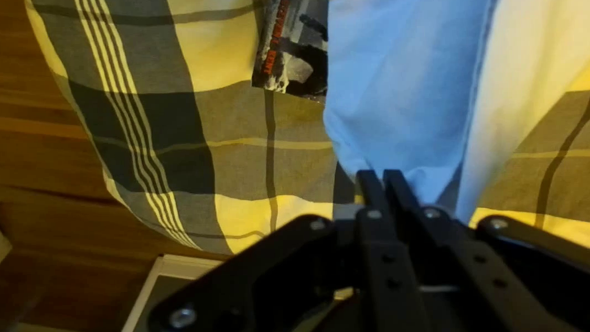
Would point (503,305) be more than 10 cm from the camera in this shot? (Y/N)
N
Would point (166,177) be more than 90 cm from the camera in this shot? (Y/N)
N
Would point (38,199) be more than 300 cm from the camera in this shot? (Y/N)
N
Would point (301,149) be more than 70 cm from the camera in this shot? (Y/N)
N
